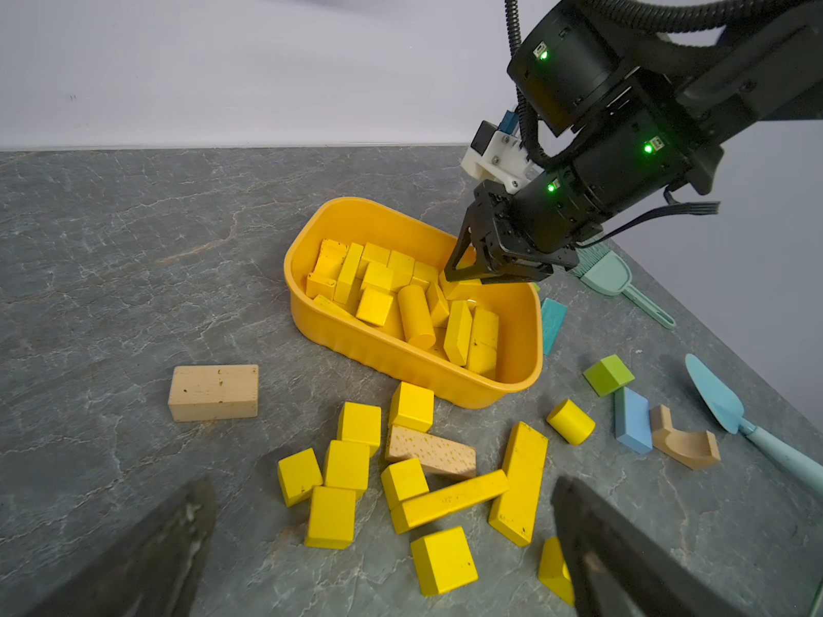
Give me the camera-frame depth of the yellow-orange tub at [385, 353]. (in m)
0.295 m
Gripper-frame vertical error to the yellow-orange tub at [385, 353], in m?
down by 0.080 m
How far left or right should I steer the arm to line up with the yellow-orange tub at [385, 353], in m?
right by 0.009 m
